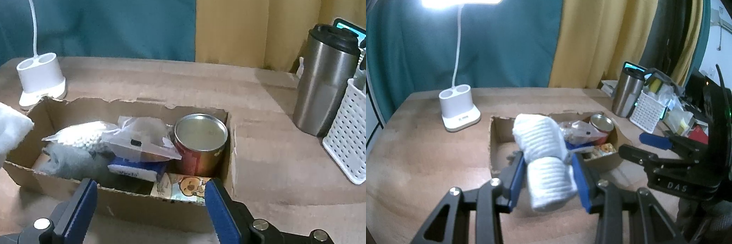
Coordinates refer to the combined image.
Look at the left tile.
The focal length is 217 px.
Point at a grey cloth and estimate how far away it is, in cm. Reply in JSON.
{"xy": [76, 161], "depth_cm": 19.2}
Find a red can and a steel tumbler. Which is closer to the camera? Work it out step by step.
Red can: at (199, 148), depth ≈ 20.2 cm
Steel tumbler: at (326, 80), depth ≈ 22.4 cm
Comparison: 20.2 < 22.4
Closer: red can
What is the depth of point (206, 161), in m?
0.208
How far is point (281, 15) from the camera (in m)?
0.358
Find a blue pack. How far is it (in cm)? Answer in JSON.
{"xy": [136, 170], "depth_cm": 21.5}
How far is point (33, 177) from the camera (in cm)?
19.8
